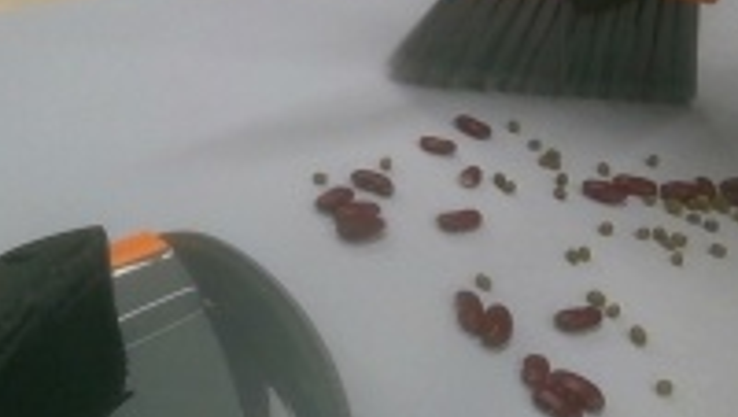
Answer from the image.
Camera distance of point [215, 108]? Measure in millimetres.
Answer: Close to 321mm.
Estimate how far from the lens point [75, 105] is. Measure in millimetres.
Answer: About 310mm.
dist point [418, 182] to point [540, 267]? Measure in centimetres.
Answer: approx 5.8cm
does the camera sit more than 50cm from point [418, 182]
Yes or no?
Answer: no
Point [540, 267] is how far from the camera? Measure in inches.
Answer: 10.5in, roughly.
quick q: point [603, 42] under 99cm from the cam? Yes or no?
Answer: yes
